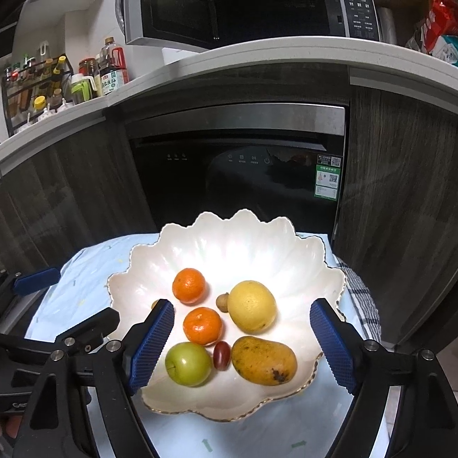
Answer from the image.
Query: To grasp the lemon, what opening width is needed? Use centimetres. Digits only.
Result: 5.2
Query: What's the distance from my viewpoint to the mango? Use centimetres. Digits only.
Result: 17.4
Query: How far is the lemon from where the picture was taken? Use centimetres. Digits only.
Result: 21.5
